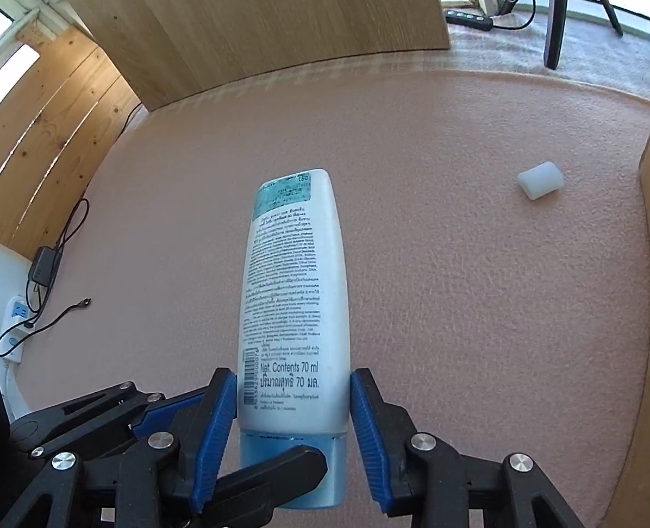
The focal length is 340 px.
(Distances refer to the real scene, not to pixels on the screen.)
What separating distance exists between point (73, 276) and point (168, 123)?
0.961 feet

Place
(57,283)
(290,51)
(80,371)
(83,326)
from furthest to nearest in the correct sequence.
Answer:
1. (57,283)
2. (290,51)
3. (83,326)
4. (80,371)

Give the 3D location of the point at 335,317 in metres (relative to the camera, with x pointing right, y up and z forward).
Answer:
(0.004, -0.019, 0.120)

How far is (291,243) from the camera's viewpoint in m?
0.13

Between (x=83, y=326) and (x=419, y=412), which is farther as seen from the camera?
(x=83, y=326)

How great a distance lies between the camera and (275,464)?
3.28 inches

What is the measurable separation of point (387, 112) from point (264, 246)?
0.21 meters

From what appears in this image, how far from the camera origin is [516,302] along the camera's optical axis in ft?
0.57

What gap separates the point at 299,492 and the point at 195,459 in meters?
0.04

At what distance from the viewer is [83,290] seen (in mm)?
367

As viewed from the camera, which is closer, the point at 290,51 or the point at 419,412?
the point at 419,412

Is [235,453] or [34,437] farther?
[235,453]

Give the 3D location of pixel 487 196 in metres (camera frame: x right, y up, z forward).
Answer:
(0.112, 0.047, 0.210)

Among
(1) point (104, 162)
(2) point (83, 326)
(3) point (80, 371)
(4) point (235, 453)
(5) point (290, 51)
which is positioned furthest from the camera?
(1) point (104, 162)

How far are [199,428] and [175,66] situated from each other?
1.837 ft

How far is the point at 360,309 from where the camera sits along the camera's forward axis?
0.21 metres

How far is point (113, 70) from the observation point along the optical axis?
0.53 metres

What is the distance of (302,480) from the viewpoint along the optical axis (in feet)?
0.29

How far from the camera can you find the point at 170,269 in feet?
1.00

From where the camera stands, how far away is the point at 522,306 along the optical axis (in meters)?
0.17

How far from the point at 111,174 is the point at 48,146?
16.2 centimetres

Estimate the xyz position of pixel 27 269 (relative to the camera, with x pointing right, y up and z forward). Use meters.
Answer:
(-0.555, 0.003, 0.446)

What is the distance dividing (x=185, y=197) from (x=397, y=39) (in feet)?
1.00
